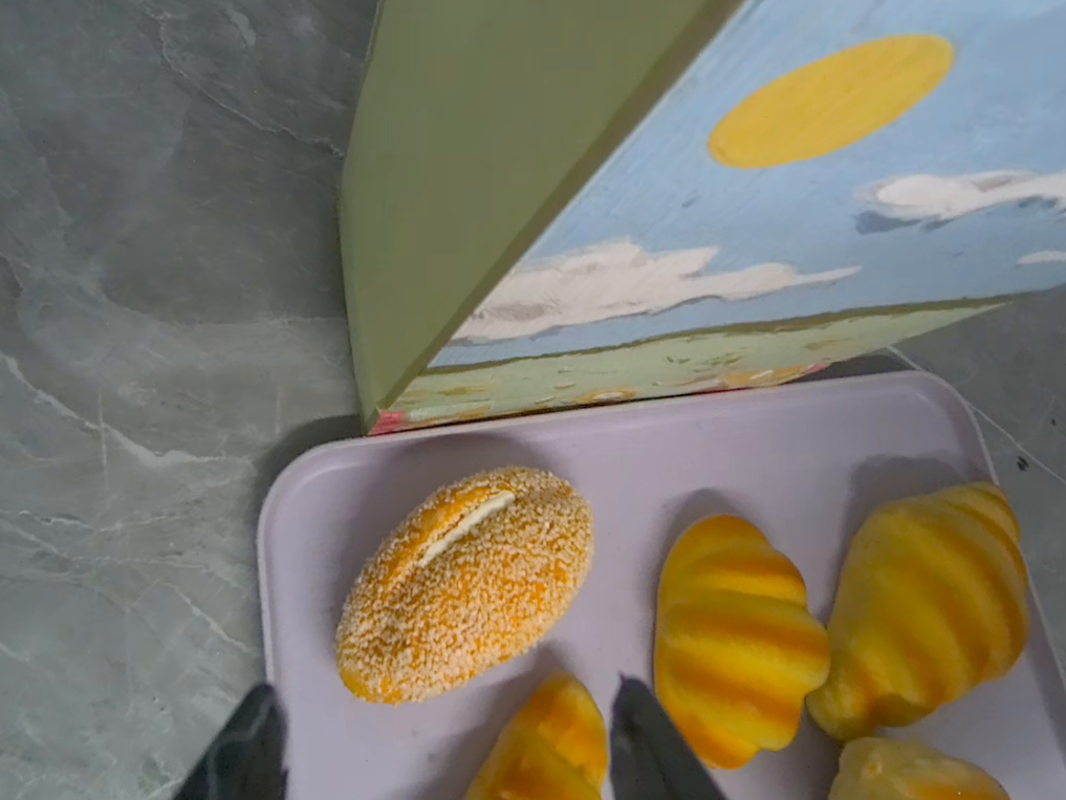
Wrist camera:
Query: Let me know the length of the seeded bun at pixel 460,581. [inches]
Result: 4.3 in
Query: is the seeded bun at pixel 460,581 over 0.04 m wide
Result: Yes
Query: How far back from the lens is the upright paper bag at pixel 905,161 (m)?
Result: 0.115 m
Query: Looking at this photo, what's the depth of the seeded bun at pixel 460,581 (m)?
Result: 0.248 m
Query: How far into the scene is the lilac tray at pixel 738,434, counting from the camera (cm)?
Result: 35.4 cm
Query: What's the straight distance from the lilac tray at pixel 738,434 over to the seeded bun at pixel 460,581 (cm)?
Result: 17.9 cm
